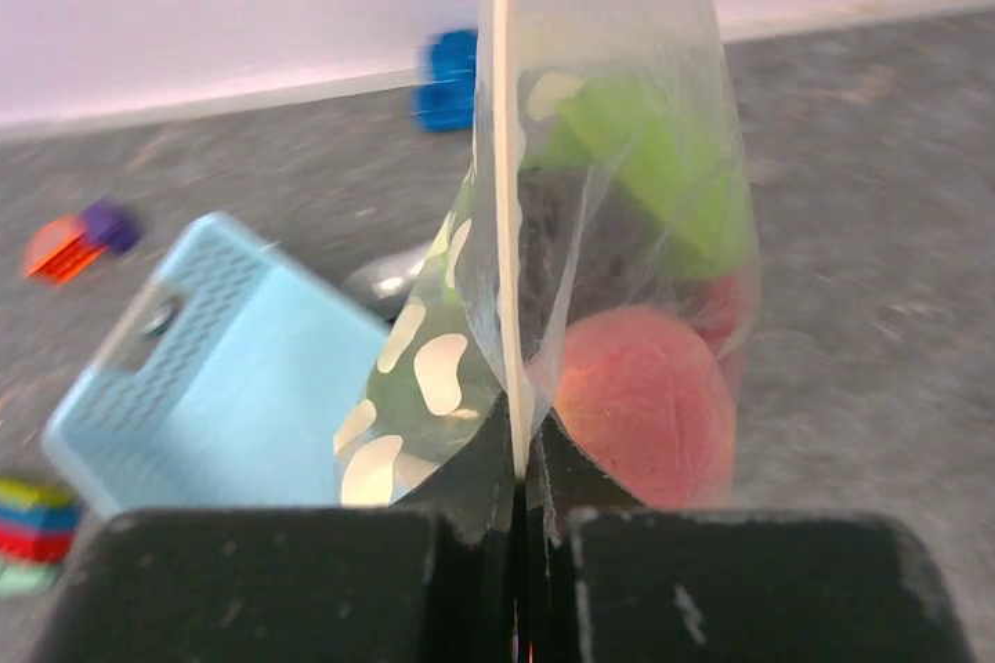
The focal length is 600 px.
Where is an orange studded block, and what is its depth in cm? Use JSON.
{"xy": [61, 252], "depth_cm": 56.4}
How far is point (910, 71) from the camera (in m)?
0.427
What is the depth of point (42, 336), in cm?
57.9
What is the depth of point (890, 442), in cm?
36.9
